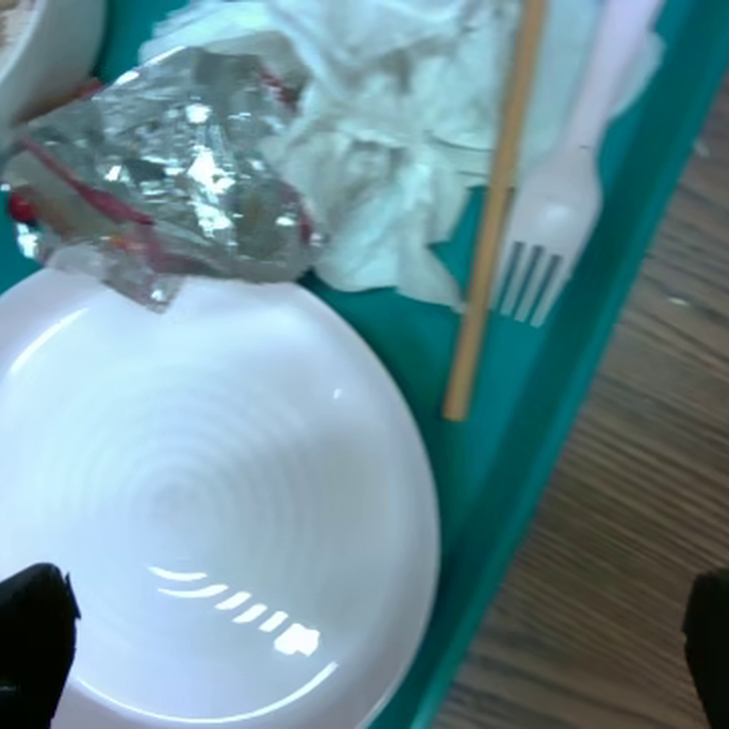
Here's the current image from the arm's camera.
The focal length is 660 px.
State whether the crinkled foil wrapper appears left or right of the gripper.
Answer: Left, that's it.
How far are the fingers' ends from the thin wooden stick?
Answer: Estimated at 17.4cm.
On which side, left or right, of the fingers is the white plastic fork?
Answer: That's right.
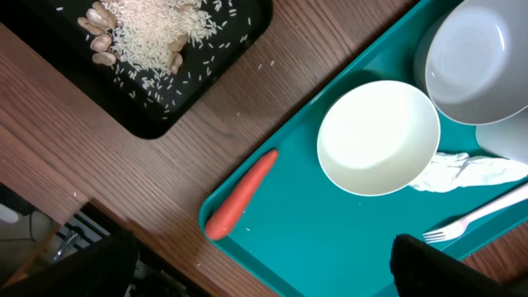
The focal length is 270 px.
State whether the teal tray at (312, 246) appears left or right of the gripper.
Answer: Right, that's it.
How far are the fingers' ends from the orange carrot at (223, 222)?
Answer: Estimated at 23.2cm.
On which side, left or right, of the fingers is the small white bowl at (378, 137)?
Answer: That's right.
